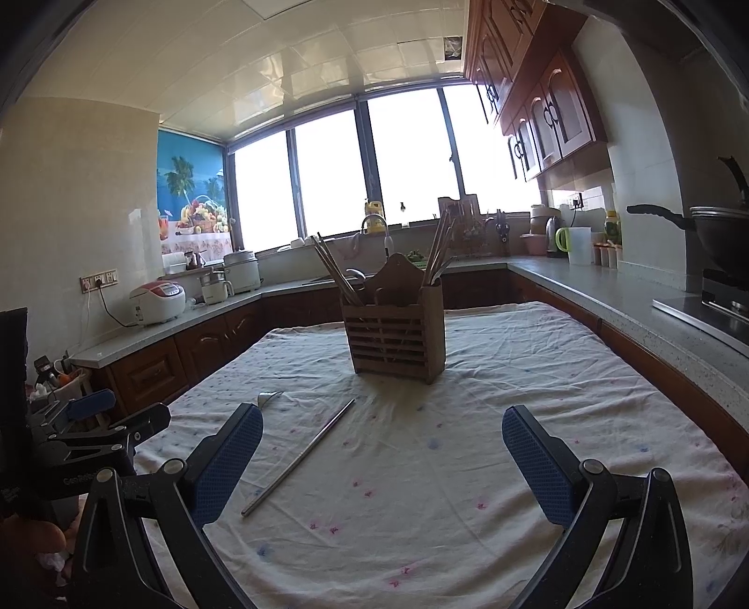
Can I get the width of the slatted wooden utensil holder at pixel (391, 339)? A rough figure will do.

That'd be about 0.16 m.

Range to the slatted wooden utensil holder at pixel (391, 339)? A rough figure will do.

Estimated at 0.42 m.

